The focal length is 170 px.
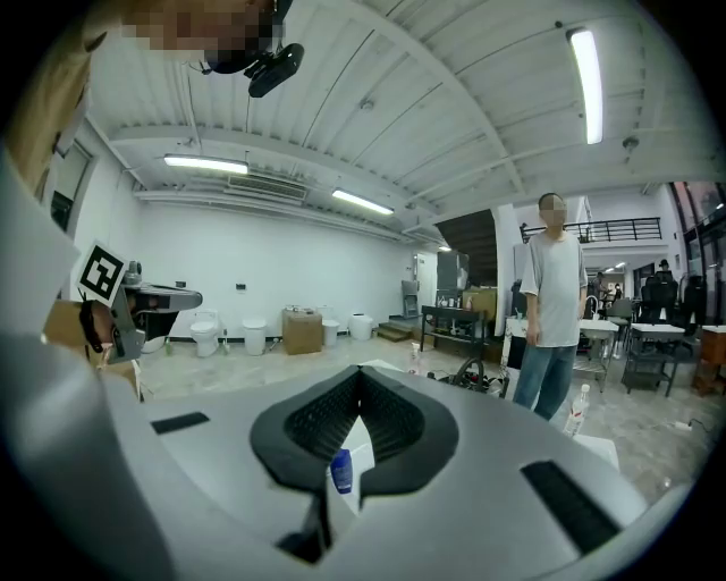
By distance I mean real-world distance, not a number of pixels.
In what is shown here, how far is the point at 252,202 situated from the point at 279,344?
2.59 metres

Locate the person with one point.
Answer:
[553, 319]

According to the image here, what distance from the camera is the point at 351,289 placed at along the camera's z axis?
4.00m

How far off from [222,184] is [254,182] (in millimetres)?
674

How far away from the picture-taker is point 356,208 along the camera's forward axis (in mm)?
3511

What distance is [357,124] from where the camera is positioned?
1.45m

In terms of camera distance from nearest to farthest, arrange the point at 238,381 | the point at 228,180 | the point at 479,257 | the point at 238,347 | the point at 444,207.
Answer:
the point at 238,381
the point at 228,180
the point at 238,347
the point at 444,207
the point at 479,257

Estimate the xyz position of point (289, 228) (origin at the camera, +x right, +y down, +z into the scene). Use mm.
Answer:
(-1507, -1144, 3295)

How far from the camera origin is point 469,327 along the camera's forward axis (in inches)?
112.91

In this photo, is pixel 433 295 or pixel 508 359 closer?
pixel 508 359

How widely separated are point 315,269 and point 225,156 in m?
2.60

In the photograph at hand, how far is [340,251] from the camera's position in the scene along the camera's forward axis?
12.744 feet

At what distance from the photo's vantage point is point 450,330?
2793mm

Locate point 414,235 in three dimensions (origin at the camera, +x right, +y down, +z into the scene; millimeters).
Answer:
(1325, -1237, 4178)

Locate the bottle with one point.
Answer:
(340,471)

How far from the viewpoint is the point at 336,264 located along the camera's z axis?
3.82 meters

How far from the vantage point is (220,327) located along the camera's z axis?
2.52 meters

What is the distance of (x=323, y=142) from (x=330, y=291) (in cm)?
278.0
